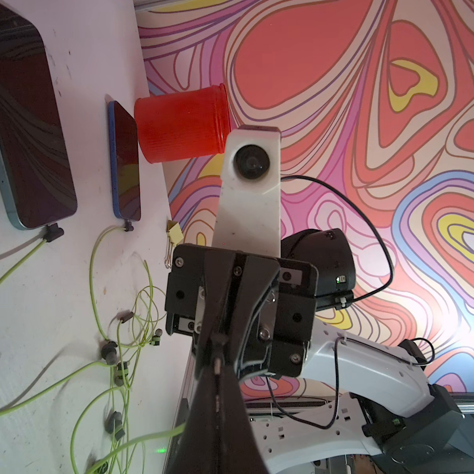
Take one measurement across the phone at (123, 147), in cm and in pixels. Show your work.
Real size: about 14.8 cm
Endpoints: (121, 106), (127, 219)
Apparent size = sqrt((127 - 121)^2 + (219 - 106)^2) = 113 px
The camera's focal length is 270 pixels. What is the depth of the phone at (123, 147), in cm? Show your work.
Depth = focal length * real size / apparent size = 270 * 14.8 / 113 = 35.4 cm
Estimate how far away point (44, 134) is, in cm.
22.0
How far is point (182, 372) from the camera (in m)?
0.577
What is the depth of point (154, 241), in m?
0.480
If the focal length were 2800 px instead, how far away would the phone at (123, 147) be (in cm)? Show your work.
Depth = focal length * real size / apparent size = 2800 * 14.8 / 113 = 366.7 cm
